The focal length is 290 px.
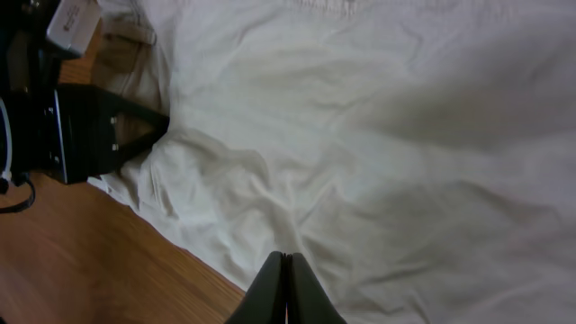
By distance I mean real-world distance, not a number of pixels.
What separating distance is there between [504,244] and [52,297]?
0.582m

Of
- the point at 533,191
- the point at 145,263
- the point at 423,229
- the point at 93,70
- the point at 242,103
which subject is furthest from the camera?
the point at 145,263

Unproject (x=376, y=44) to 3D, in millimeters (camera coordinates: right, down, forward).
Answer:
(60, -77, 193)

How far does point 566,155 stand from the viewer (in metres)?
0.151

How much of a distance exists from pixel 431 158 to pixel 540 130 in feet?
0.181

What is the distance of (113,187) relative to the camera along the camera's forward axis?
0.277 meters

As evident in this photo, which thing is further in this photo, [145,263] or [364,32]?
[145,263]

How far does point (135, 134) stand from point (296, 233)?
16.1 cm

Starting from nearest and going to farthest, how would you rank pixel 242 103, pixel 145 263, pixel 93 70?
pixel 242 103
pixel 93 70
pixel 145 263

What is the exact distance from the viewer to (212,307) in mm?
280

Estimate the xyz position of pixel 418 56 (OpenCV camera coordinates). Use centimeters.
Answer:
(8.3, -6.5, 18.1)

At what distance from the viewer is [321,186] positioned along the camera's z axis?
0.717ft

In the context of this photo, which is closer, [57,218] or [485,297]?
[485,297]

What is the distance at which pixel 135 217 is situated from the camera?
330mm

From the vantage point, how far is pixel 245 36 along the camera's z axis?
0.788ft

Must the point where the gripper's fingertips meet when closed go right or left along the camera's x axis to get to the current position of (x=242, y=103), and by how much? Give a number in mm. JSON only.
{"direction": "left", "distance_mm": 36}

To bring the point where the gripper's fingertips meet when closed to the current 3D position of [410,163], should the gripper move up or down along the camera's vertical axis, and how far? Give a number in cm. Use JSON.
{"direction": "up", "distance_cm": 3.3}

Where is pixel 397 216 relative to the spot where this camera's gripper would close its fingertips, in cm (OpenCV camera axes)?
(7.5, 0.2, 9.9)

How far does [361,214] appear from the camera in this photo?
0.206 m

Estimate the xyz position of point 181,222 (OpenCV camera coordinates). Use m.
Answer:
(-0.098, 0.058, 0.273)

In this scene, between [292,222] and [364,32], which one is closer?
[364,32]

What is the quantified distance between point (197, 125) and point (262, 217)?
10.4cm

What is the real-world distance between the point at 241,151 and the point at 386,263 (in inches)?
5.62

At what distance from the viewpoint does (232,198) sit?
25.1cm

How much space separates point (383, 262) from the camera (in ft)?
0.657

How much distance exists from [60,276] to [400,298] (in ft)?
1.568

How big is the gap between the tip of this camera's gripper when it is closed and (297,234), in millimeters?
137
